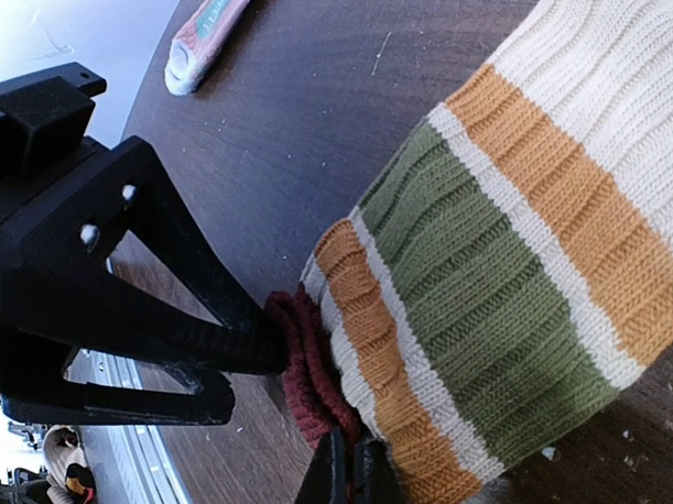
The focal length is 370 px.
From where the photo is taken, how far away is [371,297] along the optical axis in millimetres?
94

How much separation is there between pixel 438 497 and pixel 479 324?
0.132 ft

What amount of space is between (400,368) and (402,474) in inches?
0.98

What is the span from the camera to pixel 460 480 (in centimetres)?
6.7

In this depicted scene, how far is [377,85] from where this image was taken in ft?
0.38

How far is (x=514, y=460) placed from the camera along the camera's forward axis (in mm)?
62

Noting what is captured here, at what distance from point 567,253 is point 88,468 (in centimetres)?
63.3

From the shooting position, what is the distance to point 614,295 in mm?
53

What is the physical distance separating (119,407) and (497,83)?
0.14m

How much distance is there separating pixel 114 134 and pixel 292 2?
1.526 feet

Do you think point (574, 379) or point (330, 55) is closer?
point (574, 379)

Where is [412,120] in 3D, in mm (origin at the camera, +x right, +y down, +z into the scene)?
(22, -39, 104)

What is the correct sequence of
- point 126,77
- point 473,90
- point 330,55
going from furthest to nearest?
point 126,77 > point 330,55 > point 473,90

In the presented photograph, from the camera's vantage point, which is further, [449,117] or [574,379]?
[449,117]

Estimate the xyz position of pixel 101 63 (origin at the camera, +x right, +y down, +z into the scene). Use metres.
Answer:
(-0.362, -0.288, 0.445)

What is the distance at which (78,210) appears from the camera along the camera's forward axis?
2.66 inches

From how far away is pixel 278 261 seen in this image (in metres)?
0.14

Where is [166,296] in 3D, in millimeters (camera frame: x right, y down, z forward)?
(-107, 28, 220)

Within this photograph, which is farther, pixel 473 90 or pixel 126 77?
pixel 126 77

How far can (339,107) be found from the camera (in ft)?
0.42

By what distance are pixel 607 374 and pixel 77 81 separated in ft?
0.44

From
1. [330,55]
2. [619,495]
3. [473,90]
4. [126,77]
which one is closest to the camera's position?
[619,495]

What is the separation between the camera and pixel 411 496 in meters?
0.07
